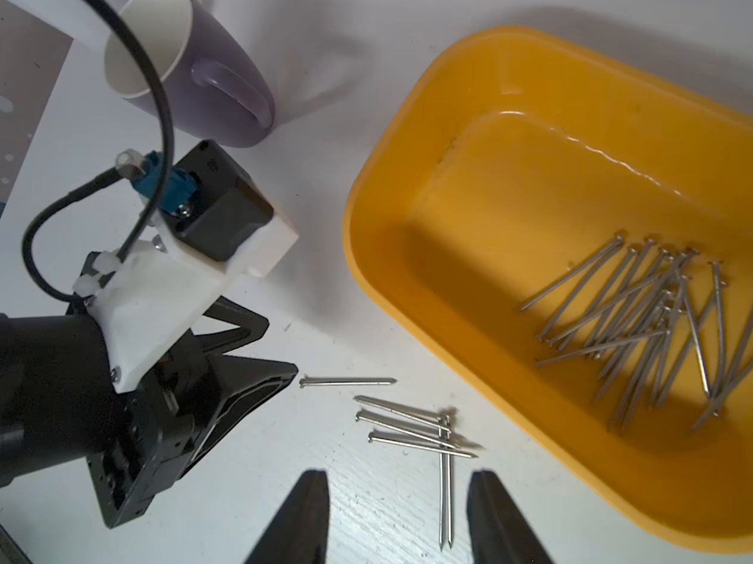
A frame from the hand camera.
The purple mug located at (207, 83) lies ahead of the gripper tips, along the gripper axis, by 22.4 centimeters.
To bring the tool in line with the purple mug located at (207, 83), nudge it left.
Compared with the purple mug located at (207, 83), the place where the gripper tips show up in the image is lower.
